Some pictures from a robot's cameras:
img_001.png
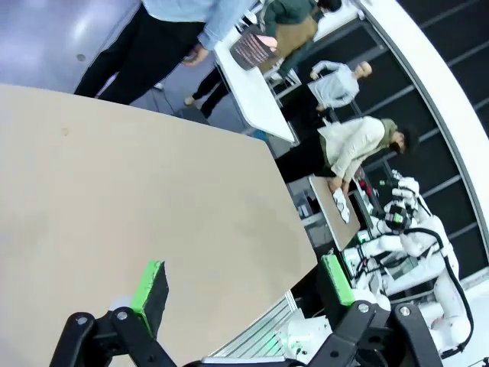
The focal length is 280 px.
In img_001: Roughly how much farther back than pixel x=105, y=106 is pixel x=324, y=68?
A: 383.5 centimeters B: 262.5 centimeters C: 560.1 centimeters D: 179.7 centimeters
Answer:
B
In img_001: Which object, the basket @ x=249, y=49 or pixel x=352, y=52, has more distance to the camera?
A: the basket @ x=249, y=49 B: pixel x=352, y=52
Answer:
B
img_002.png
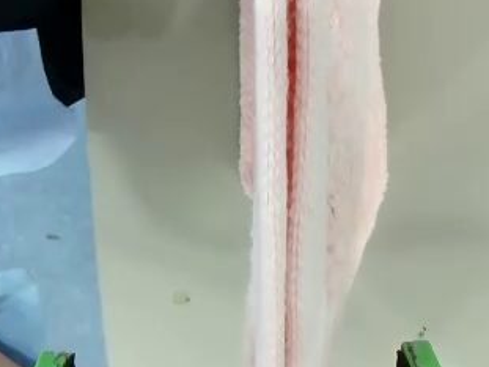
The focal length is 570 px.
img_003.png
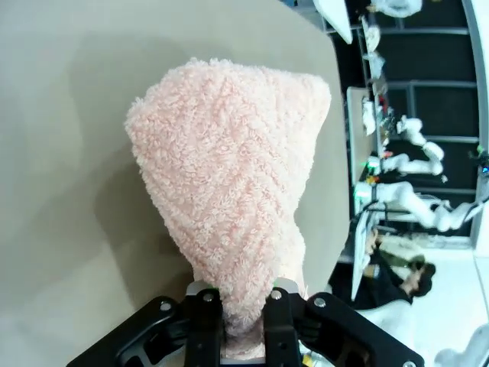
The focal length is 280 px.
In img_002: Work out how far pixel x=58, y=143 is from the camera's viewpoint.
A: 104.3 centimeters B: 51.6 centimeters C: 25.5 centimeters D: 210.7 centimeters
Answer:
B
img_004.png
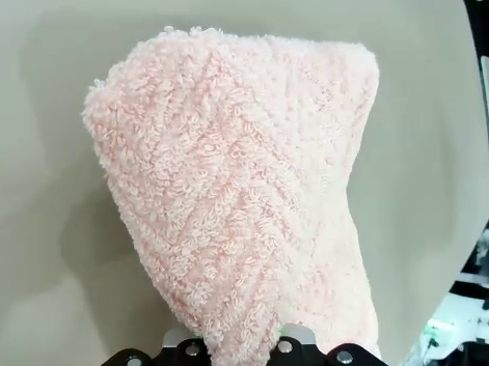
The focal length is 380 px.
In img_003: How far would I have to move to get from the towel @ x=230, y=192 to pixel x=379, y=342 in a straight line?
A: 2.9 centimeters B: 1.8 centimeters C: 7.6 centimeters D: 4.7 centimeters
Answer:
C
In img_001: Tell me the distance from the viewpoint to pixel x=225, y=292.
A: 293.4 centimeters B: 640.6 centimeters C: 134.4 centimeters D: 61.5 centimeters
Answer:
D
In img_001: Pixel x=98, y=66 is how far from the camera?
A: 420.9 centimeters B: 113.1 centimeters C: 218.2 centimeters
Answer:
B
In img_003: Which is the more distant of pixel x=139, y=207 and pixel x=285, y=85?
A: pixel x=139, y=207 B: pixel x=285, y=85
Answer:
A
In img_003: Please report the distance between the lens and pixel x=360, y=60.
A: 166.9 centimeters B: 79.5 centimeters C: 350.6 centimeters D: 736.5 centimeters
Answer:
C
